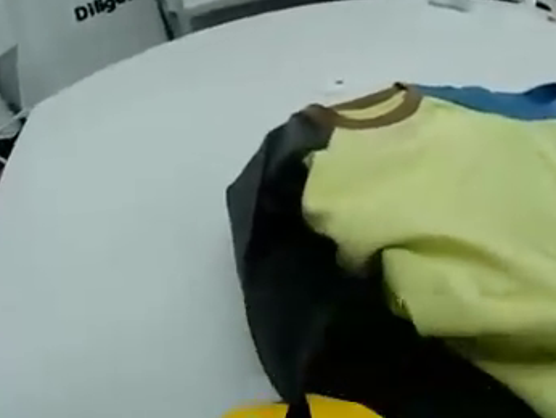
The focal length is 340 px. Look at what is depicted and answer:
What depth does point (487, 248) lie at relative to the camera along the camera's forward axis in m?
0.144

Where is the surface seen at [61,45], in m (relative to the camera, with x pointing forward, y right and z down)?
(1.773, -1.440, -1.149)

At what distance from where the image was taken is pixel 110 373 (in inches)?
6.47

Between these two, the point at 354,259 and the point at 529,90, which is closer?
the point at 354,259

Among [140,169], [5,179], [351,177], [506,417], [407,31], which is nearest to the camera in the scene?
[506,417]

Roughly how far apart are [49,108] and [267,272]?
0.734 meters

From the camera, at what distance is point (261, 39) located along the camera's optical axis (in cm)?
62.1

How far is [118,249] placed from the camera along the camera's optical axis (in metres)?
0.239

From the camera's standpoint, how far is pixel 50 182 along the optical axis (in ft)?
1.141

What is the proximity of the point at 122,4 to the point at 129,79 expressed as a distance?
188.5 cm

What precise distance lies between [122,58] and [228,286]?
7.903 ft

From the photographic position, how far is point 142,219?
0.261 meters

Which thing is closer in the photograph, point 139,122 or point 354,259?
point 354,259

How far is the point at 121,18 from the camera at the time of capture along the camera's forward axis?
190.0cm

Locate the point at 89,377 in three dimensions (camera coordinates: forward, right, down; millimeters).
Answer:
(164, -115, 97)

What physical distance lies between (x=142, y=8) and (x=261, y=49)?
198.8 cm

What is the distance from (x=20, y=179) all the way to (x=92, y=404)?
381 millimetres

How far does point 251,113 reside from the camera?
364mm

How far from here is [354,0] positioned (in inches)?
35.91

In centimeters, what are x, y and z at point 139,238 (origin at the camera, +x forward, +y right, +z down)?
(24.5, -10.6, 2.1)

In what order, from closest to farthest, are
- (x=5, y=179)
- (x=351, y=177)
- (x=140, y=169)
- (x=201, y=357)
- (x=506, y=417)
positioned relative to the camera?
1. (x=506, y=417)
2. (x=201, y=357)
3. (x=351, y=177)
4. (x=140, y=169)
5. (x=5, y=179)

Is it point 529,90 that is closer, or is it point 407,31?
point 529,90

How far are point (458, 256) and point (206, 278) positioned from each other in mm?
146
